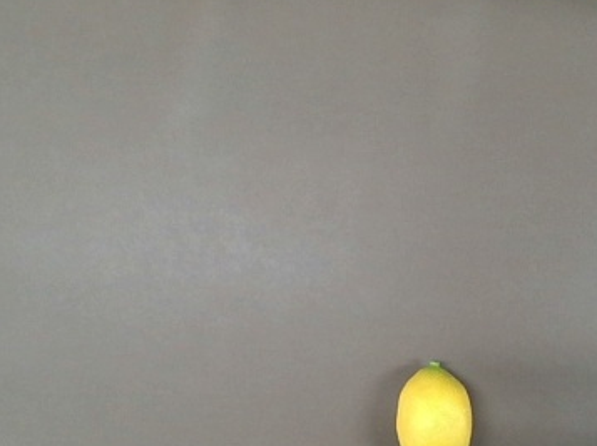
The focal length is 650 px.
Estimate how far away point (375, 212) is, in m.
0.593
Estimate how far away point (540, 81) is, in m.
0.585
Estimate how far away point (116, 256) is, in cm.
61.2
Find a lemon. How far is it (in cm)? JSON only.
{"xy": [432, 405], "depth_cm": 52.8}
